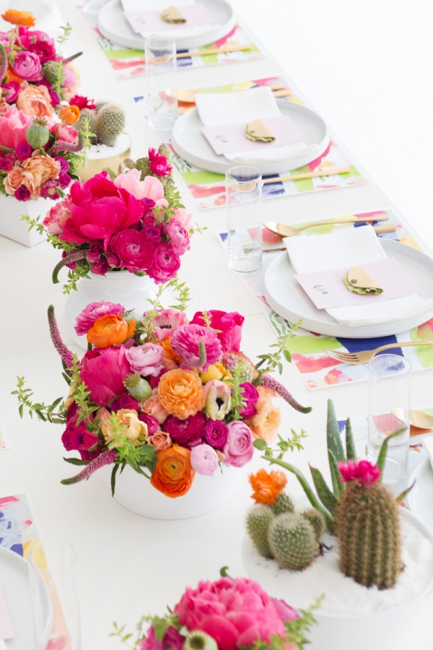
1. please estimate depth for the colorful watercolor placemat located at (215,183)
2.40 meters from the camera.
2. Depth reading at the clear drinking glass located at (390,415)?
Roughly 1.79 meters.
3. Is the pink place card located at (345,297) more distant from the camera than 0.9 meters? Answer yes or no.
yes
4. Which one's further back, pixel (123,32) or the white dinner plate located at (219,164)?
Pixel (123,32) is deeper.
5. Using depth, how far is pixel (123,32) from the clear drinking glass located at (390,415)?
Roughly 1.33 meters in a straight line.
